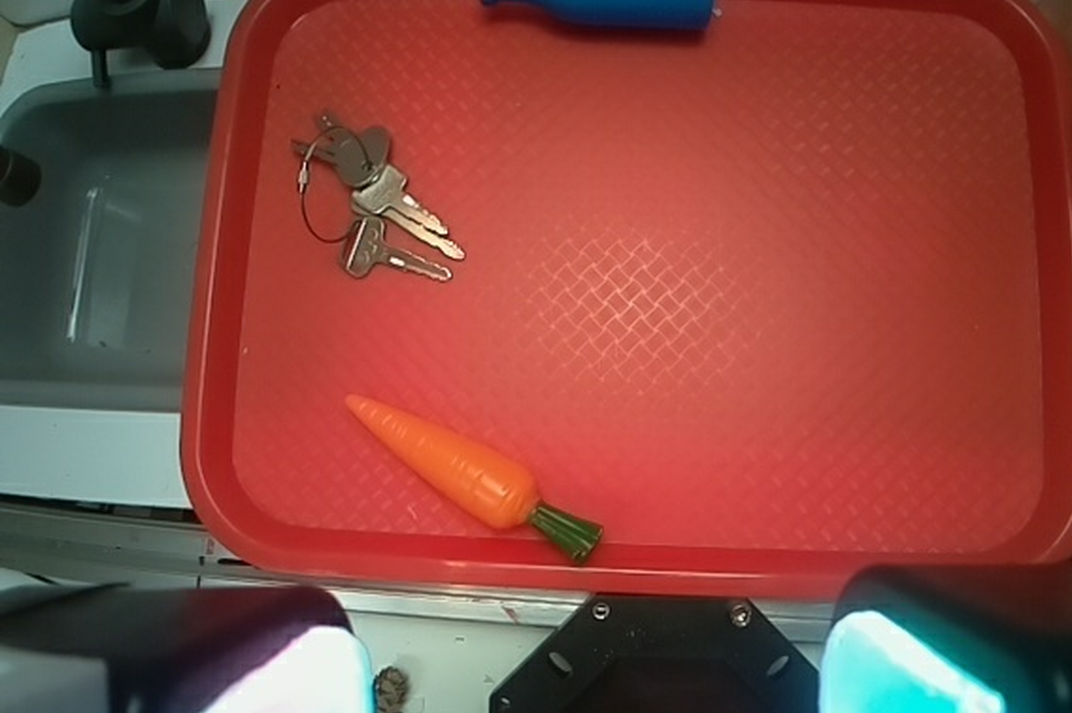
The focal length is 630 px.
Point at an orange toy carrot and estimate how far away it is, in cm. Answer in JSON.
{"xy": [453, 468], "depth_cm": 27.2}
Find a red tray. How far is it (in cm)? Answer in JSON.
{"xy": [793, 280], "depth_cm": 28.8}
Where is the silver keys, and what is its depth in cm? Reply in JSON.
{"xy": [370, 204], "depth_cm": 29.8}
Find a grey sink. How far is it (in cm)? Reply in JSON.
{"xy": [95, 261], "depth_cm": 32.0}
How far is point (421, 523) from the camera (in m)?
0.284
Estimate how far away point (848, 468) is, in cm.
27.8
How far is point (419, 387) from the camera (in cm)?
29.1
